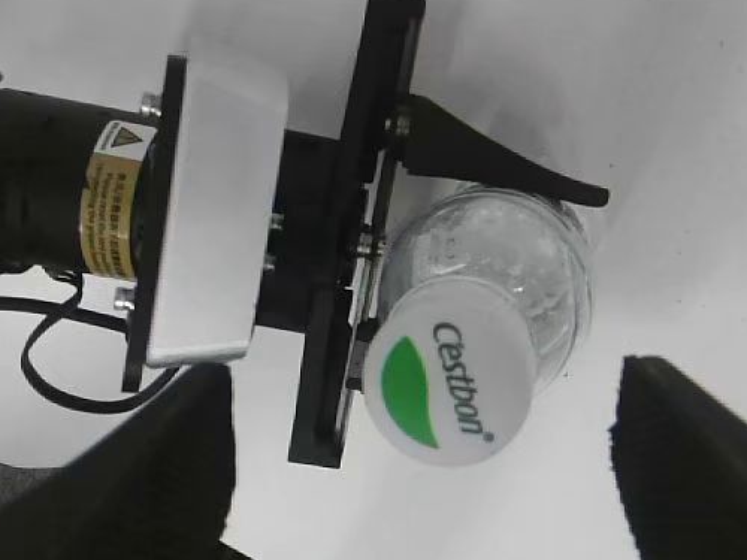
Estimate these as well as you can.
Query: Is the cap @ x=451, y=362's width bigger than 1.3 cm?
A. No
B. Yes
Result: B
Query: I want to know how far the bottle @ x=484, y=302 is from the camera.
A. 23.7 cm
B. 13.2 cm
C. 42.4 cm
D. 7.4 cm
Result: B
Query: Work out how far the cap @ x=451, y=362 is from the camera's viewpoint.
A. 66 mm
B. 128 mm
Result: B
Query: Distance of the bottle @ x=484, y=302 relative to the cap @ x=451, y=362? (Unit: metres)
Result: 0.012 m.
